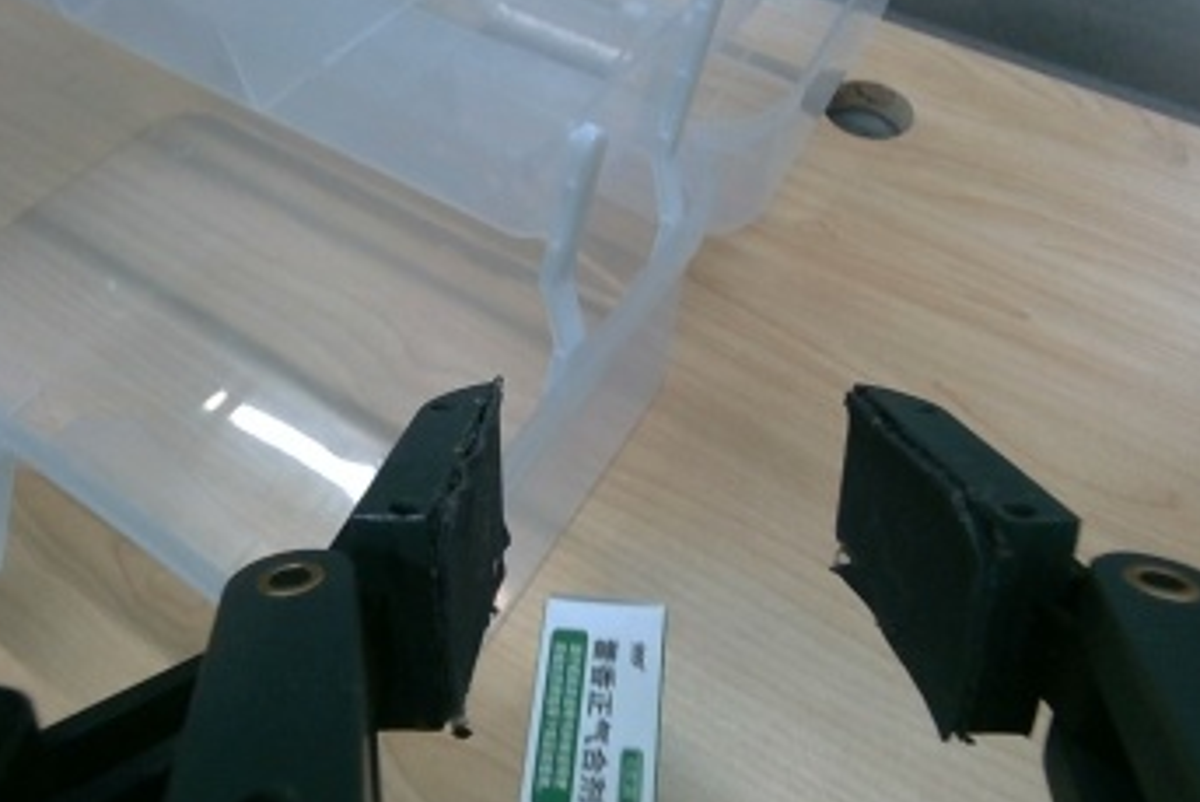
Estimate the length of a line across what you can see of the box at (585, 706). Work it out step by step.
Actual size ~ 2.7 cm
Edge pixels: (534, 703), (660, 711)
Size in pixels = sqrt((660 - 534)**2 + (711 - 703)**2) = 126 px
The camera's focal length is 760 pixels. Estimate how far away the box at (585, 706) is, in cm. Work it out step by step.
Depth = focal length * actual size / size in pixels = 760 * 2.7 / 126 = 16.3 cm
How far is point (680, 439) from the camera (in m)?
0.304
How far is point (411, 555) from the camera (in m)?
0.072
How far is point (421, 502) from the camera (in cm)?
7.4
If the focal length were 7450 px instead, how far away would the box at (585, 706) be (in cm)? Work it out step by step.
Depth = focal length * actual size / size in pixels = 7450 * 2.7 / 126 = 159.6 cm
